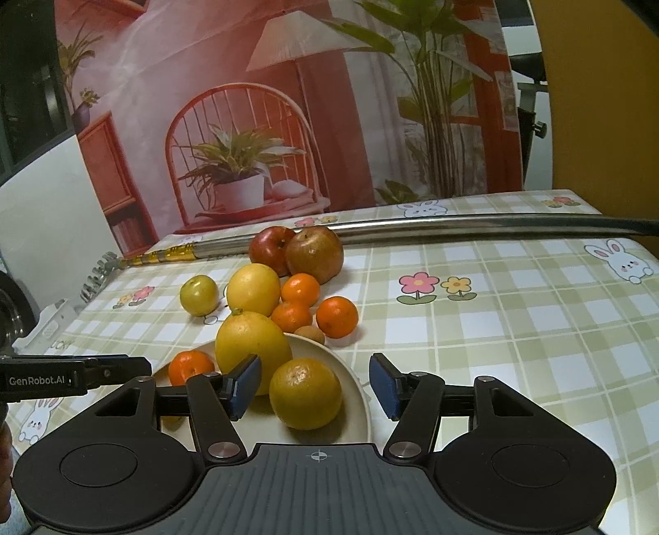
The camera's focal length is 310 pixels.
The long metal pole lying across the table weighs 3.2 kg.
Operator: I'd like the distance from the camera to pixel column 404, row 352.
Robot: Roughly 23.5 centimetres
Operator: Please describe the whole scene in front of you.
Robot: Various fruits, some yellow, some orange and some reddish, sit on and around a pale plate on a green and white checked tablecloth with bunnies and flowers. A long metal pole lies across the table behind them, and a backdrop picturing a red chair, potted plants and a lamp hangs at the back. Black gripper fingers are in the foreground.
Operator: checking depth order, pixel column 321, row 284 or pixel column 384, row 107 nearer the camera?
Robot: Pixel column 321, row 284
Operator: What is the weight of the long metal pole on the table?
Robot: 3.2 kg
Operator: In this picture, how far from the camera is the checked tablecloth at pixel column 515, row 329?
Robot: Roughly 21.6 centimetres
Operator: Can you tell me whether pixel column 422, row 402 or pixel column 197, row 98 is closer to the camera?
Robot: Pixel column 422, row 402
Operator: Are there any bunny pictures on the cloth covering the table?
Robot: Yes, there are.
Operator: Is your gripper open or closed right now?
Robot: It is open.
